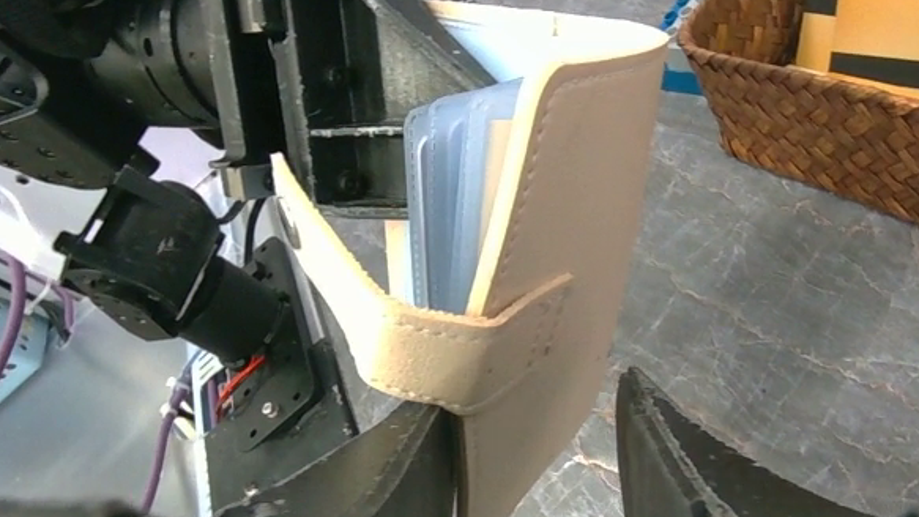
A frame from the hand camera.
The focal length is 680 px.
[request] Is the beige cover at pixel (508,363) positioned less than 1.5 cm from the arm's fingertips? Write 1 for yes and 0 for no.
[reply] 0
